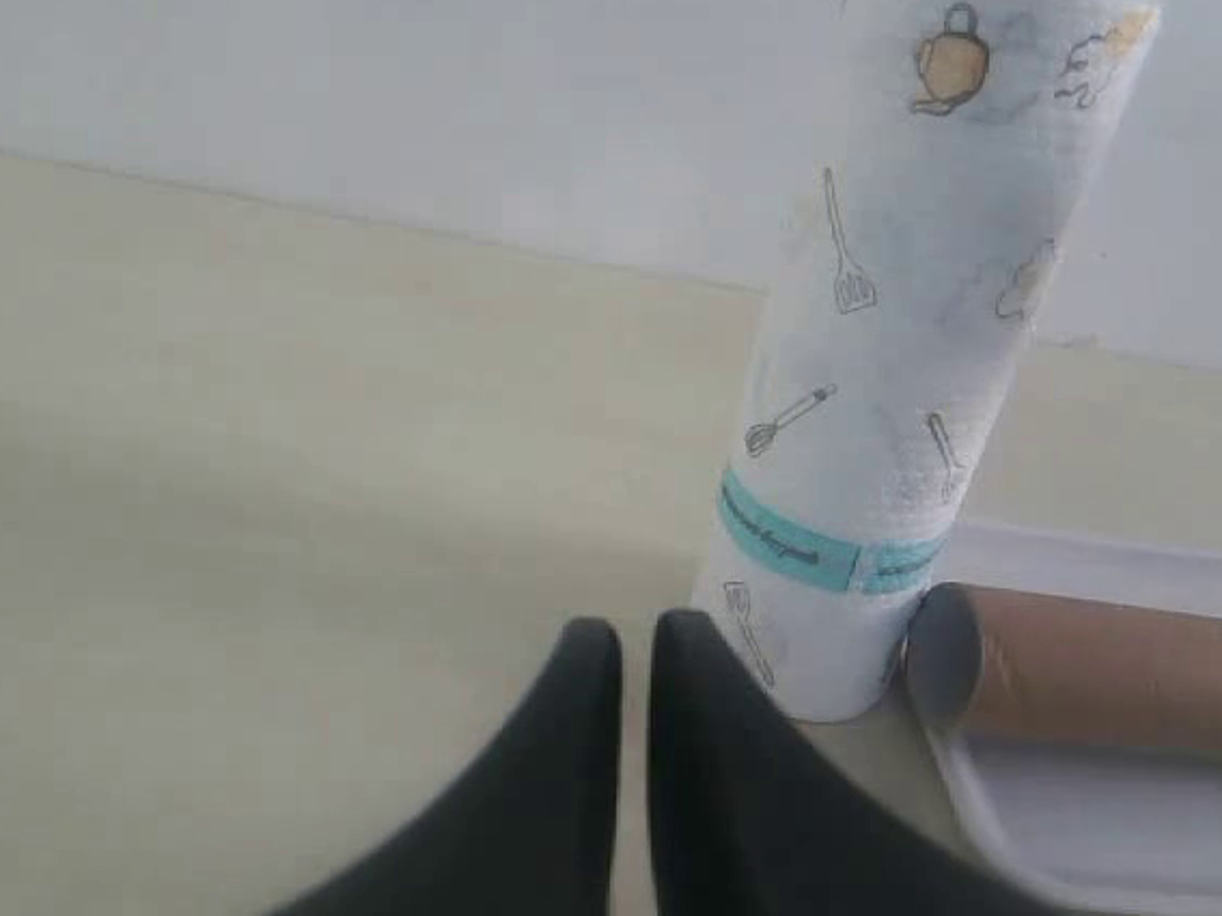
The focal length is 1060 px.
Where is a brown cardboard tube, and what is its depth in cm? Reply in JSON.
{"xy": [1136, 677], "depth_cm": 35.3}
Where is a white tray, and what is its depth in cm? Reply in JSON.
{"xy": [1115, 839], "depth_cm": 35.5}
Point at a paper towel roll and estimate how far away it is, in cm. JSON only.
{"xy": [921, 354], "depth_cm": 29.8}
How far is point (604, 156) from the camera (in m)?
0.651
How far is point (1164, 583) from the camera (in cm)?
48.8
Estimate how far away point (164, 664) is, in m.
0.343
